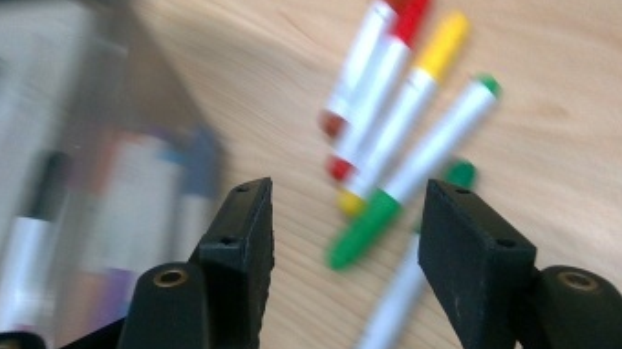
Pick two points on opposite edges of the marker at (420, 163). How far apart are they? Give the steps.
True span: about 13.3 cm
Opposite edges: (331, 267), (493, 81)
Span in pixels = sqrt((493 - 331)^2 + (267 - 81)^2) = 247 px
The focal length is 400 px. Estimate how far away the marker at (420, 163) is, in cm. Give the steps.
Distance = focal length * true span / span in pixels = 400 * 13.3 / 247 = 21.5 cm
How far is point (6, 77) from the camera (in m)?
0.305
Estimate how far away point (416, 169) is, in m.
0.208
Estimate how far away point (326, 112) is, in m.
0.245
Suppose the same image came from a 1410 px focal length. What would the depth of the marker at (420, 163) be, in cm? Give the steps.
Distance = focal length * true span / span in pixels = 1410 * 13.3 / 247 = 75.9 cm
